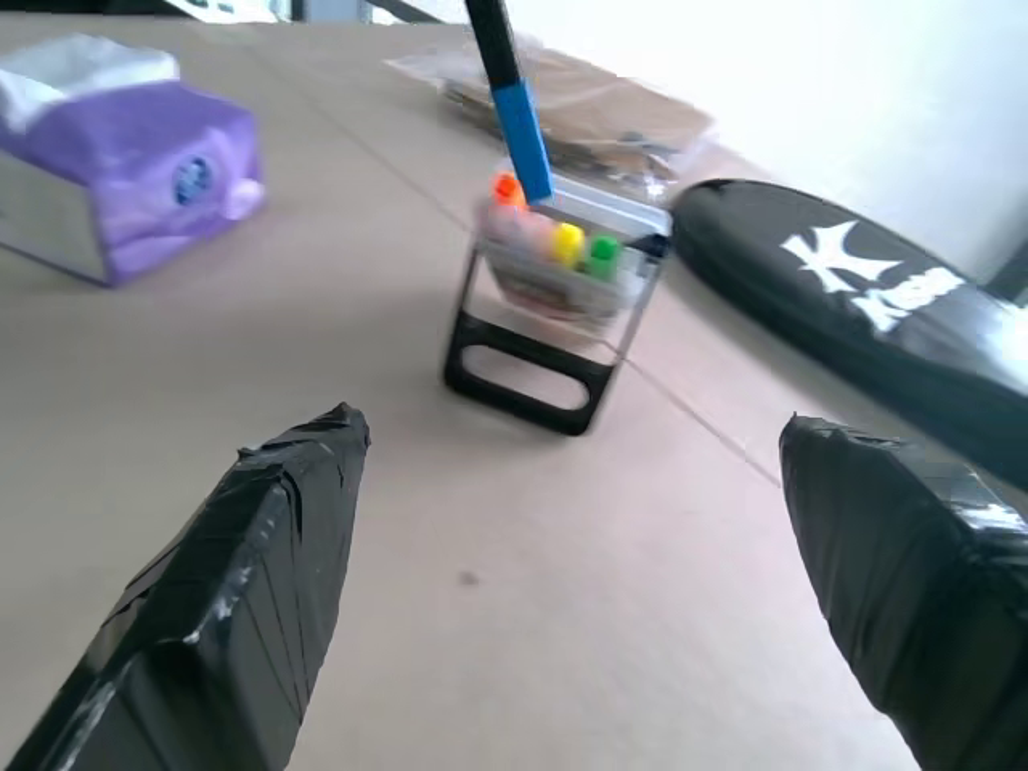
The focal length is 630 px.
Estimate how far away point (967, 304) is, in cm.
38.8
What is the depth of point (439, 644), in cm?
20.4
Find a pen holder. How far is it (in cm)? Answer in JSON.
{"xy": [558, 320], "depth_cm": 27.5}
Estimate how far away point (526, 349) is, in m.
0.276
